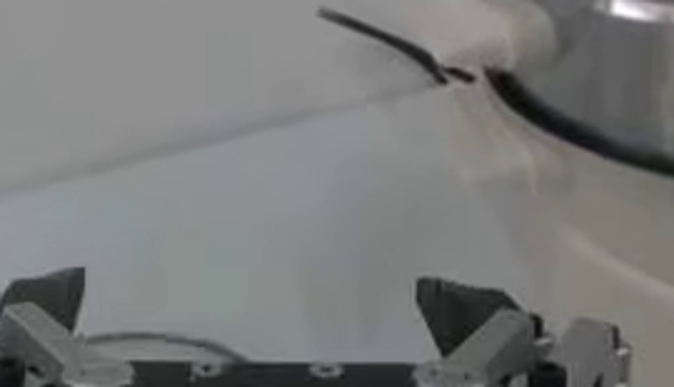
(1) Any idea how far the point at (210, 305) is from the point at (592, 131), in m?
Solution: That's roughly 0.289m.
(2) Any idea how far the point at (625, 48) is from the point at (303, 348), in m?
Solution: That's roughly 0.270m.
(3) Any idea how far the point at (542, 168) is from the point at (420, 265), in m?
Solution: That's roughly 0.198m.
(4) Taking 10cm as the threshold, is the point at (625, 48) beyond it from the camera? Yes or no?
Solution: Yes
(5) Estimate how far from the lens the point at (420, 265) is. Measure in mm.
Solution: 538mm, roughly.
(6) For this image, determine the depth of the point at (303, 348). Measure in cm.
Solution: The point at (303, 348) sits about 49.4cm away.
